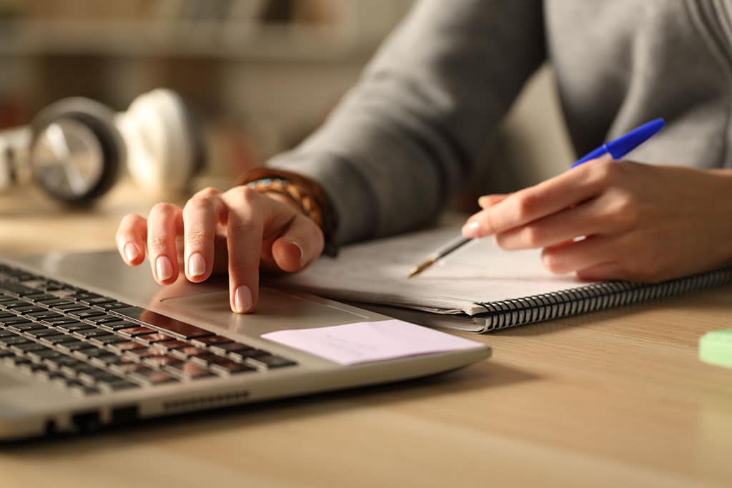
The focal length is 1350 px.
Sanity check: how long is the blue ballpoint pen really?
Roughly 14.5 cm.
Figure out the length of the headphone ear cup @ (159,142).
Roughly 7.6 cm.
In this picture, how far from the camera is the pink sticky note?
Roughly 51.4 cm.
